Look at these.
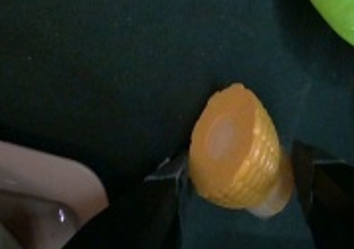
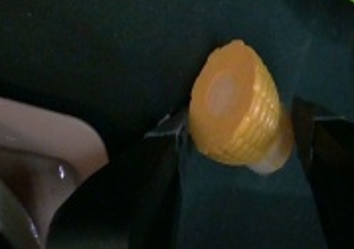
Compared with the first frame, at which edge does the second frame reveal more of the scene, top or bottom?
Bottom.
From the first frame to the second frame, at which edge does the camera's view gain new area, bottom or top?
Bottom.
